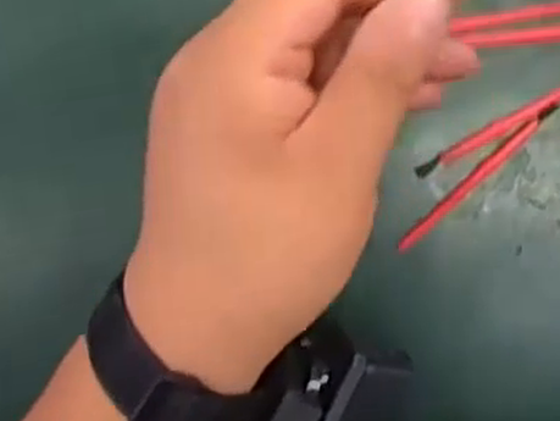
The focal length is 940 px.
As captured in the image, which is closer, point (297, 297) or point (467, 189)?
point (297, 297)

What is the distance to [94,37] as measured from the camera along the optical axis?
0.51m

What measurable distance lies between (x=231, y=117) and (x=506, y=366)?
0.550 feet

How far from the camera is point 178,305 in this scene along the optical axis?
271mm

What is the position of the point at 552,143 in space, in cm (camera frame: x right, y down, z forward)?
(10.5, -2.6, 36.2)

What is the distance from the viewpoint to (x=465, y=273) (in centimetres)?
36.4

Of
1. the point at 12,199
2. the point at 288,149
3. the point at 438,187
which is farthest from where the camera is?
the point at 12,199

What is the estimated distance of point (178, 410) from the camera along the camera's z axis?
27.2 cm

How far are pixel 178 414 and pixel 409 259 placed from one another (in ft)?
0.41

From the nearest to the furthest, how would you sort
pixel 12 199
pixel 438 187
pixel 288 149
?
pixel 288 149, pixel 438 187, pixel 12 199

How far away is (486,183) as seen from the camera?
0.36 m

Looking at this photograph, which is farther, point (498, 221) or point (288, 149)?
point (498, 221)

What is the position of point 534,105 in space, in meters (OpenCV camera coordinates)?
(0.098, -0.040, 0.359)

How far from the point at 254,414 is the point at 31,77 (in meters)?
0.27

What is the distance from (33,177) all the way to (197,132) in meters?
0.25

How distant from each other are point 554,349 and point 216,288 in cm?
15.9

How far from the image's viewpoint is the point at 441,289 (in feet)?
1.19

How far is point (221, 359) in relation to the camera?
0.905 feet

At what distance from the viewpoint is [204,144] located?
10.42 inches

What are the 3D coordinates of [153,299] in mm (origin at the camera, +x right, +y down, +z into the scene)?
(-37, 26, 277)

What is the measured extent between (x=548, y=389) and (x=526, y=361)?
0.01m

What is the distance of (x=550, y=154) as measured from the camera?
0.36 metres

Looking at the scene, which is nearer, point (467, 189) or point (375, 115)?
point (375, 115)
